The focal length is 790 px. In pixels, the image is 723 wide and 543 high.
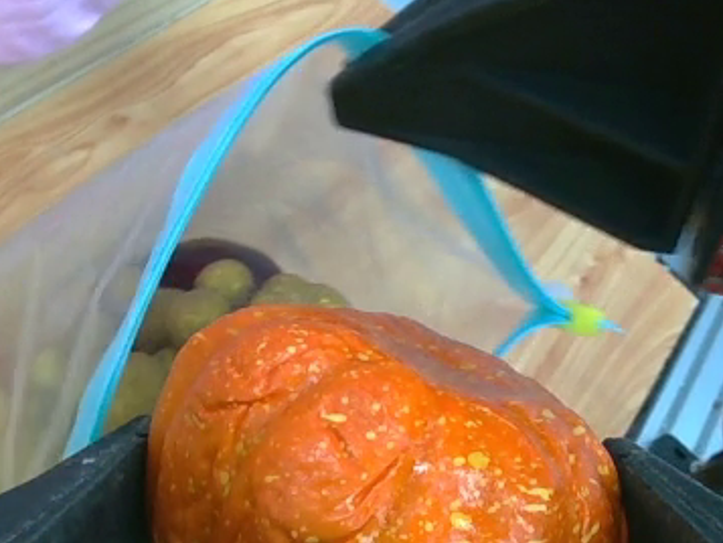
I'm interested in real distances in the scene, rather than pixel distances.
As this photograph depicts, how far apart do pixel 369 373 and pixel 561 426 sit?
0.106 feet

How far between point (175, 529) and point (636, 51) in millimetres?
108

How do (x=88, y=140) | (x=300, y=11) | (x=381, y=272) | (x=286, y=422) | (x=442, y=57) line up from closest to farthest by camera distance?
(x=286, y=422), (x=442, y=57), (x=88, y=140), (x=381, y=272), (x=300, y=11)

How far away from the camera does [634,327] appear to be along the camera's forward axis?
586mm

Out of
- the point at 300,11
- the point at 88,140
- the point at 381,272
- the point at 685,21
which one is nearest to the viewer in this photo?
the point at 685,21

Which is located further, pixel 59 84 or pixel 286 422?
pixel 59 84

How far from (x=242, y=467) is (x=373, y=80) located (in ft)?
0.297

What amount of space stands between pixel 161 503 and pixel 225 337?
2.6 cm

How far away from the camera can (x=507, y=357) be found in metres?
0.516

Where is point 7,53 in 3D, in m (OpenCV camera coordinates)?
(-0.111, -0.068, 0.259)

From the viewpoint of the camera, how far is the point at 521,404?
11.7cm

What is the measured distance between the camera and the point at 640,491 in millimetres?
119

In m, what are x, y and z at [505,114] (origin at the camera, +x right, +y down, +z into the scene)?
(0.029, -0.031, 0.160)

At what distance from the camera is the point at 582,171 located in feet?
0.530

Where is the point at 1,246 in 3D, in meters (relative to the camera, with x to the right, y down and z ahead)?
(-0.183, -0.012, 0.411)

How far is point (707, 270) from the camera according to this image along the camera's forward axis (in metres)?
0.139

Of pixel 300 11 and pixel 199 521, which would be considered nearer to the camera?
pixel 199 521

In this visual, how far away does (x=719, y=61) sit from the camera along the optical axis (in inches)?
5.25

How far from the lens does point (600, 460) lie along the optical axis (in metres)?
0.120

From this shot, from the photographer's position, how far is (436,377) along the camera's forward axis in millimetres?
114

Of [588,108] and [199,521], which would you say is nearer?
[199,521]

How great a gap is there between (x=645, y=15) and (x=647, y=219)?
41mm
